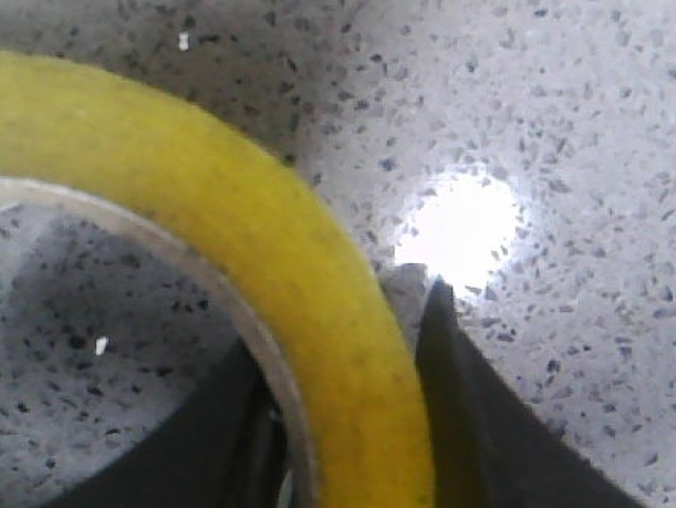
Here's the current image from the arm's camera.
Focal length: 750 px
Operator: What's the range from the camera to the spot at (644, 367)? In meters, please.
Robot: 0.142 m.
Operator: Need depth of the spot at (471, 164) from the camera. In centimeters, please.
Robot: 13.8 cm.
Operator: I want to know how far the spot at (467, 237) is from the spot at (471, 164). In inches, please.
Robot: 0.5 in.
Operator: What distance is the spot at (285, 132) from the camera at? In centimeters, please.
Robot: 13.7 cm.
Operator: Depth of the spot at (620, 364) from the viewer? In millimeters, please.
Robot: 142 mm.
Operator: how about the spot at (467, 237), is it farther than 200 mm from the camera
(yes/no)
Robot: No.
